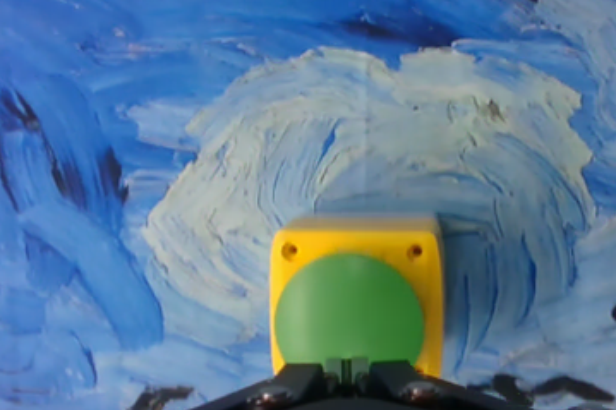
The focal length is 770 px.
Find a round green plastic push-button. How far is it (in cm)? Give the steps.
Position in the image: (349, 314)
Edge pixels: (277, 308), (419, 308)
Apparent span = 419 − 277 = 142 px
Actual span ≈ 5.5 cm
Distance from the camera = focal length × actual span / apparent span = 770 × 5.5 / 142 = 29.8 cm
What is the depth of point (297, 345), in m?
0.30
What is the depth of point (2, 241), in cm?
40.5
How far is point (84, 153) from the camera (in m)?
0.40
